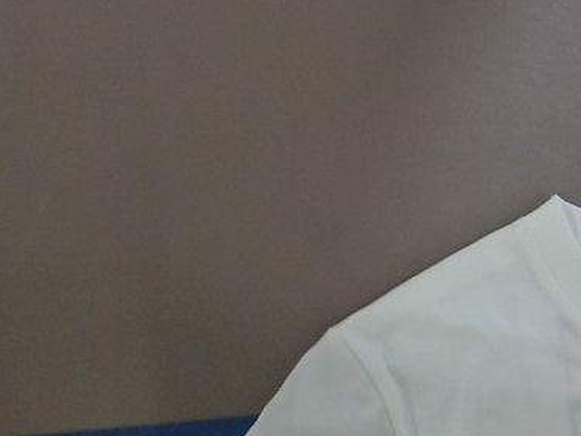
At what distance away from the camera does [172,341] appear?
1.148 feet

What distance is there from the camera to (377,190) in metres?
0.37

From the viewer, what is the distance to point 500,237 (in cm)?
35.7

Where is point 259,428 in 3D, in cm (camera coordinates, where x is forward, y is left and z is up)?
(33.1, 1.4, -9.4)

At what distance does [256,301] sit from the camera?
35.4 cm

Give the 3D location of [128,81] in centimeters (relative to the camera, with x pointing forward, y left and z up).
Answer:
(40.3, 8.9, 7.5)

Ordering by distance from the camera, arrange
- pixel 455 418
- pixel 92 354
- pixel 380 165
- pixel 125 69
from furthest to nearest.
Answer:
pixel 125 69 > pixel 380 165 > pixel 92 354 > pixel 455 418

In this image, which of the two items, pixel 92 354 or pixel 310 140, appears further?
pixel 310 140

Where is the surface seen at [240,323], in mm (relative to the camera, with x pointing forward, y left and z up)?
(351, 23, -50)

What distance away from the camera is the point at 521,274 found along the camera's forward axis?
350 millimetres

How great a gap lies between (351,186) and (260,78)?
8.2cm

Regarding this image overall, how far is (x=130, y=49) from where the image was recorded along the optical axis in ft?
1.35

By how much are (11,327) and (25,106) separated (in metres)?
0.12

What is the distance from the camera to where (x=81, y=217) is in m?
0.38

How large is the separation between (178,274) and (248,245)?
0.04 meters

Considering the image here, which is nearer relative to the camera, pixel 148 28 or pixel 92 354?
pixel 92 354

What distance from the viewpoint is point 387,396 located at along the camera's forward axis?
332mm

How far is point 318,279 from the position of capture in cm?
35.6

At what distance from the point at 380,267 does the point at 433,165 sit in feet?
0.21

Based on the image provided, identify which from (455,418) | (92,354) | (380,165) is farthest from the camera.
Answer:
(380,165)

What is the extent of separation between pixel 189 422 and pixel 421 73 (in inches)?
8.56

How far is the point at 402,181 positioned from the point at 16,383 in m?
0.21

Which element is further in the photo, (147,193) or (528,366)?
(147,193)
